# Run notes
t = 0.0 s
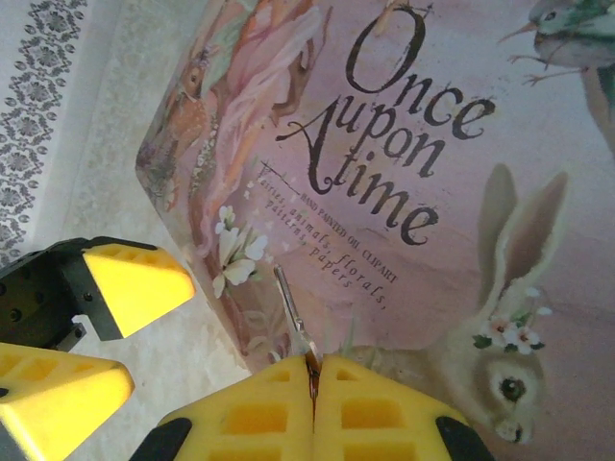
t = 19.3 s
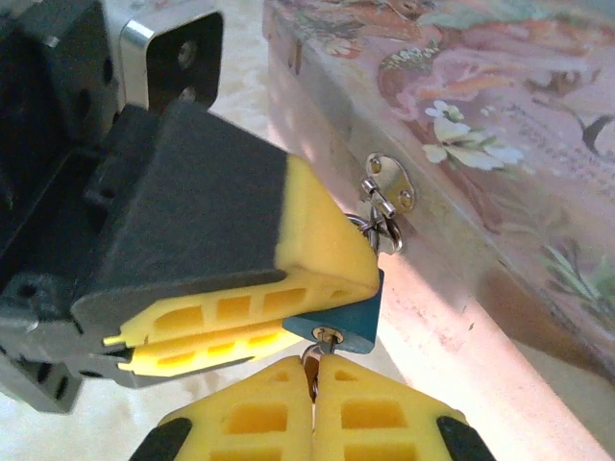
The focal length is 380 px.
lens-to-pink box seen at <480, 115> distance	0.13 m.
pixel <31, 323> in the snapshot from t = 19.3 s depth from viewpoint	0.06 m.
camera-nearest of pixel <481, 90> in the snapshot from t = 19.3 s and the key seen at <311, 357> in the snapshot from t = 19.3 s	The key seen at <311, 357> in the snapshot from t = 19.3 s.
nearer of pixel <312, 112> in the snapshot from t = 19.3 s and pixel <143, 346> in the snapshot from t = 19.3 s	Pixel <143, 346> in the snapshot from t = 19.3 s.
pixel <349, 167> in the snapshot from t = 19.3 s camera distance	0.14 m.
